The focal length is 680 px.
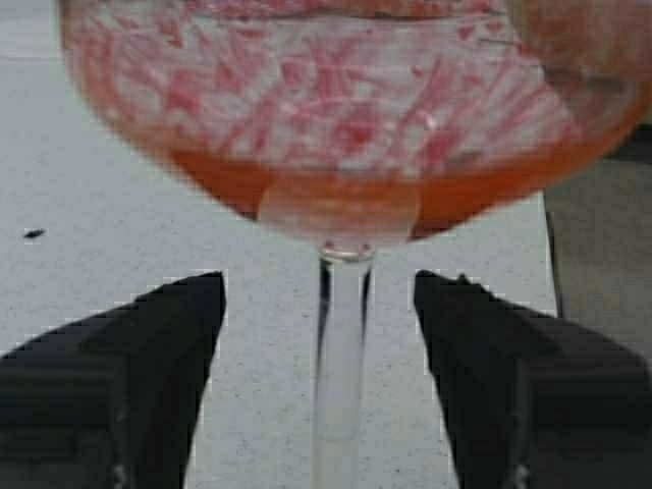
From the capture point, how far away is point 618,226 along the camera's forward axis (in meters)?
2.71

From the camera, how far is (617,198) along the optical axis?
9.672ft

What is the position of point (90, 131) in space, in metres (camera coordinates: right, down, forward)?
(-0.166, -0.092, 0.471)

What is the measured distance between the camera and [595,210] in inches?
111.48

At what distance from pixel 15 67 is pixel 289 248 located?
0.44 metres

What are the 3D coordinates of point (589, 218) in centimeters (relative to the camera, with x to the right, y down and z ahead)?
(107.1, -18.4, 276.2)

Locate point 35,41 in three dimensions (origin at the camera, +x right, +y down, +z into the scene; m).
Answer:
(-0.313, -0.238, 0.719)

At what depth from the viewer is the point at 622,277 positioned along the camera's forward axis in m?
2.34

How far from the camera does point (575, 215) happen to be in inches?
109.68

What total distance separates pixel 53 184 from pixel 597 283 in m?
2.19

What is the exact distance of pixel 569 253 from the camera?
98.17 inches

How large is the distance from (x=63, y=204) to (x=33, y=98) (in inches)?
8.71

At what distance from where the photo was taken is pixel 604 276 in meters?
2.34

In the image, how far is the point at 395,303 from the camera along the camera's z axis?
0.30 meters

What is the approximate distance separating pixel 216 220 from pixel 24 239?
3.72 inches

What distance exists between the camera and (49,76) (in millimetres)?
601

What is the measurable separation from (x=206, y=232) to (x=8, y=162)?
0.17 m
